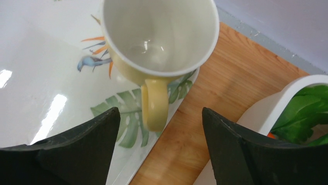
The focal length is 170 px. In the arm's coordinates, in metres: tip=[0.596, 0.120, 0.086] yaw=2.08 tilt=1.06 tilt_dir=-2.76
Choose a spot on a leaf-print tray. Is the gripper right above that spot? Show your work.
Leaf-print tray: pixel (46, 96)
Where the gripper would land: (155, 111)
Error right in the image ~ -0.112 m
Error up in the image ~ 0.018 m
Image right, in the arm's axes = (cos(yaw), sin(yaw)) = (cos(2.08), sin(2.08)) = (-0.487, 0.873)
Image up, in the arm's axes = (-sin(yaw), cos(yaw)) = (-0.873, -0.487)
Move = error right * image right + error up * image up = -0.112 * (-0.487, 0.873) + 0.018 * (-0.873, -0.487) = (0.039, -0.107) m
New position = tip + move = (0.596, 0.120) + (0.039, -0.107) = (0.635, 0.013) m
Length of the move = sqrt(0.039**2 + (-0.107)**2) = 0.114 m
Lined up (within 0.02 m)? 0.114 >= 0.02, so no
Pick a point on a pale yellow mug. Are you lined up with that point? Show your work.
Pale yellow mug: pixel (158, 42)
Where the gripper would land: (155, 111)
Error right in the image ~ 0.009 m
Error up in the image ~ 0.082 m
Image right, in the arm's axes = (cos(yaw), sin(yaw)) = (cos(2.08), sin(2.08)) = (-0.487, 0.873)
Image up, in the arm's axes = (-sin(yaw), cos(yaw)) = (-0.873, -0.487)
Move = error right * image right + error up * image up = 0.009 * (-0.487, 0.873) + 0.082 * (-0.873, -0.487) = (-0.076, -0.032) m
New position = tip + move = (0.596, 0.120) + (-0.076, -0.032) = (0.520, 0.088) m
Length of the move = sqrt((-0.076)**2 + (-0.032)**2) = 0.082 m
Lined up (within 0.02 m)? 0.082 >= 0.02, so no
